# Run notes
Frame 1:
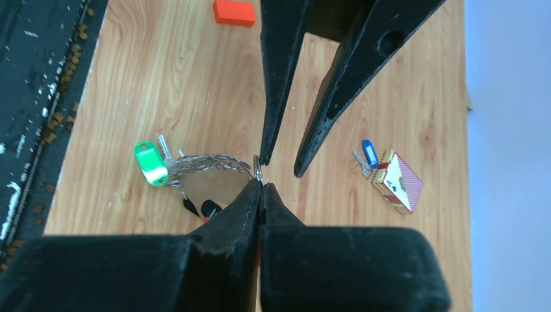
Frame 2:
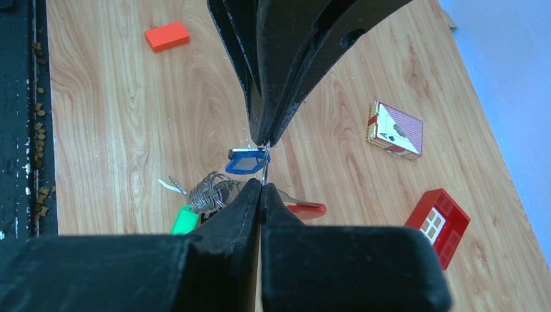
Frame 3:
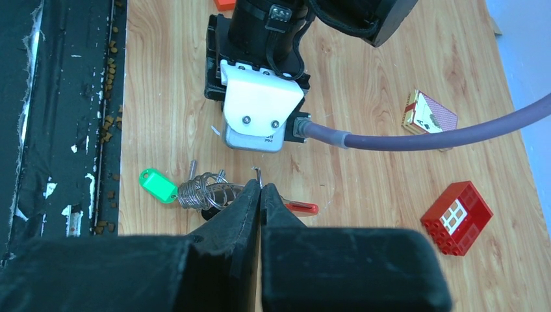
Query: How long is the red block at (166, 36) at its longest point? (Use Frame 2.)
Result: 5.2 centimeters
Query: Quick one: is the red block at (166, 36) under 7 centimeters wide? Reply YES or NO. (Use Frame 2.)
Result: YES
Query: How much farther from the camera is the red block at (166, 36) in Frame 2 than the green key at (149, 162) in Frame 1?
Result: 8.3 centimeters
